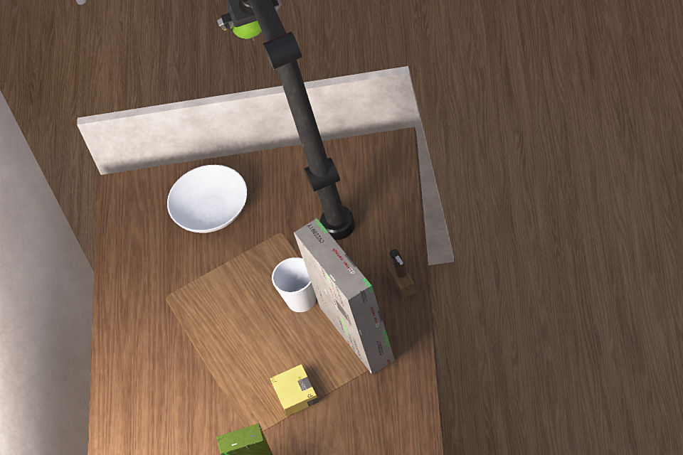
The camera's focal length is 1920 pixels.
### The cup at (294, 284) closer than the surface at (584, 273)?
Yep

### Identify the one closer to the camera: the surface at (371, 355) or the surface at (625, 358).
surface at (371, 355)

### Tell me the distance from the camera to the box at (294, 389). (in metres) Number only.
3.88

